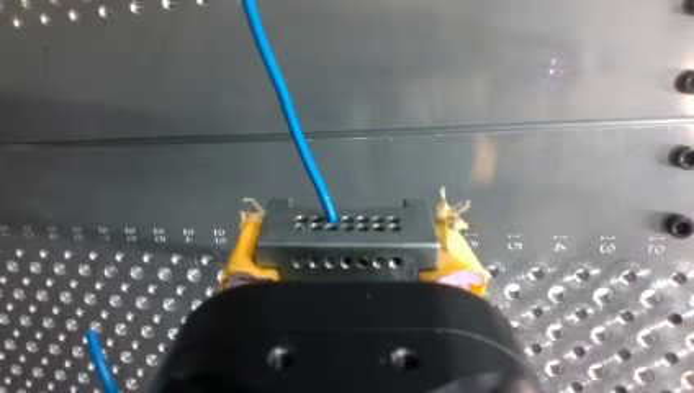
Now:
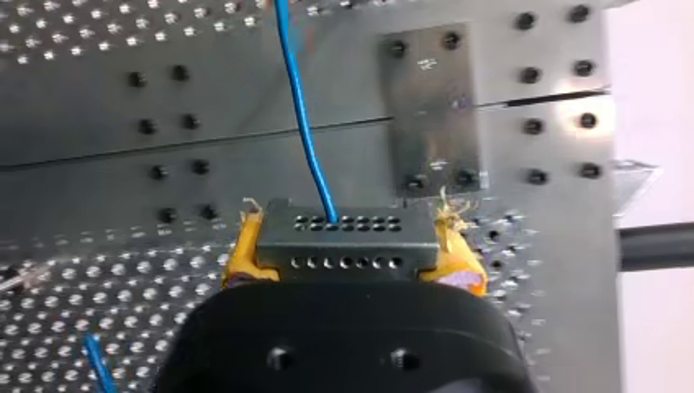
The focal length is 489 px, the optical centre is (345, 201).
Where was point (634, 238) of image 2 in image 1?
out of view
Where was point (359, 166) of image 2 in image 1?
out of view
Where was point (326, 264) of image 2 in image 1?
moved
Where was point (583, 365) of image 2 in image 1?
out of view
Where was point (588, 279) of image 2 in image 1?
out of view
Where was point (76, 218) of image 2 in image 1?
[509, 215]
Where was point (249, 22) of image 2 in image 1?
out of view
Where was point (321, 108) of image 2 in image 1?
out of view
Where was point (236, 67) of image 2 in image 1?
out of view
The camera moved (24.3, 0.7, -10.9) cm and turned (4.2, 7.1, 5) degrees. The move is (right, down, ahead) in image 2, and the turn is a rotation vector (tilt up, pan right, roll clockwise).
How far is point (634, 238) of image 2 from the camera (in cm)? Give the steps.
In image 1: out of view, so can't triangulate
Depth ≈ 32.8 cm
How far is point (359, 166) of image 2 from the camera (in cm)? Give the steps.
In image 1: out of view, so can't triangulate
Depth ≈ 31.5 cm
